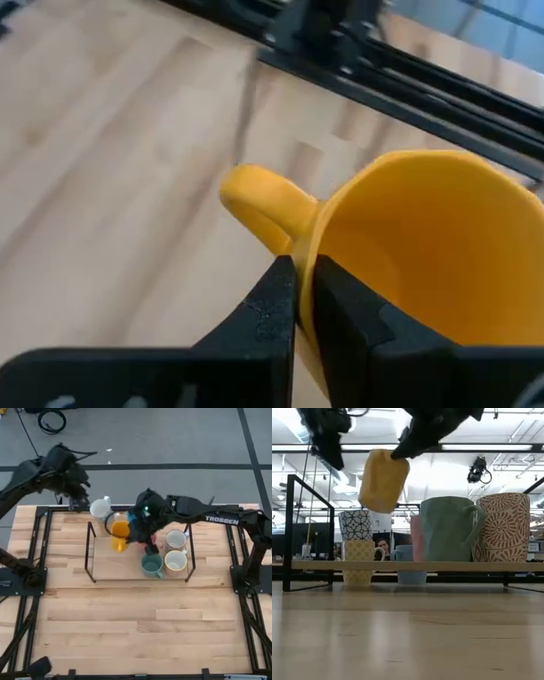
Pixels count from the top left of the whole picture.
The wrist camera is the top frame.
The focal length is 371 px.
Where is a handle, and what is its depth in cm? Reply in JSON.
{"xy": [257, 204], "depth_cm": 12.1}
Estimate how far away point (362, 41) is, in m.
0.502
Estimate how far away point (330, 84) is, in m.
0.487
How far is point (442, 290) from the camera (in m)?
0.145
